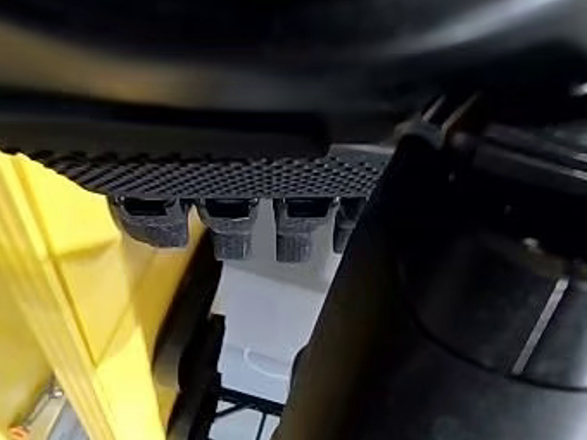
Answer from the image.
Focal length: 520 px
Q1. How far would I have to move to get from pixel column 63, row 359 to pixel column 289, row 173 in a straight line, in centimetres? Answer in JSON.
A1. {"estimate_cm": 51.4}

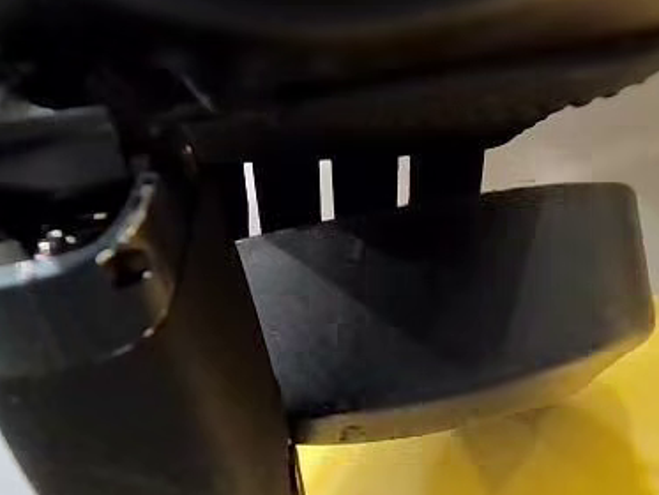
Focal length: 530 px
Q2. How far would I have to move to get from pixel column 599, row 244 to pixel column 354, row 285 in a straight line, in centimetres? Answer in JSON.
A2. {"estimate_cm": 4.8}

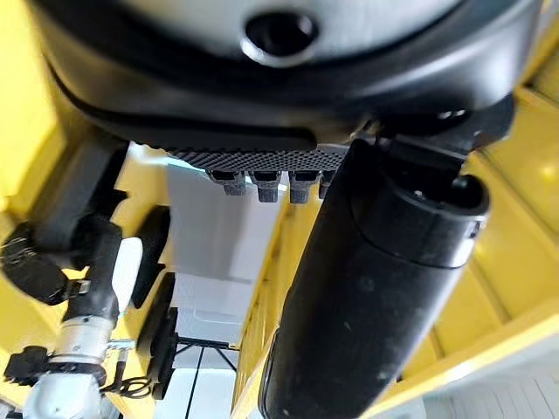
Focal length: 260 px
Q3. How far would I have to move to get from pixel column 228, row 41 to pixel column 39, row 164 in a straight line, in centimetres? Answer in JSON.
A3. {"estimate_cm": 40.5}

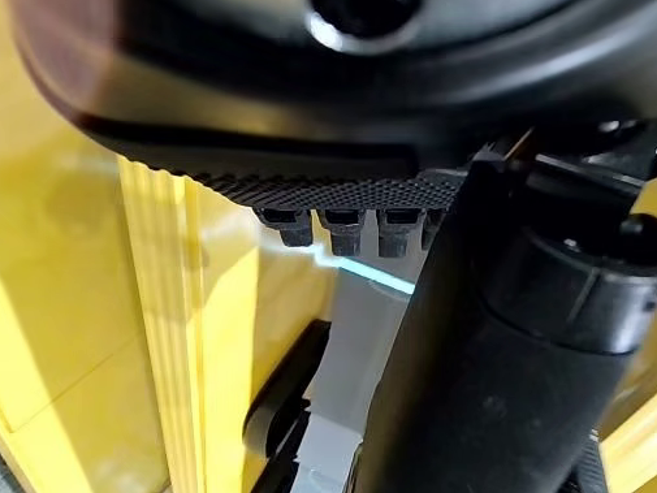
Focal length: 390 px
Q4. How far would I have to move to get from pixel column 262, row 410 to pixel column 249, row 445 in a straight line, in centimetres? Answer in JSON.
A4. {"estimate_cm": 8.5}

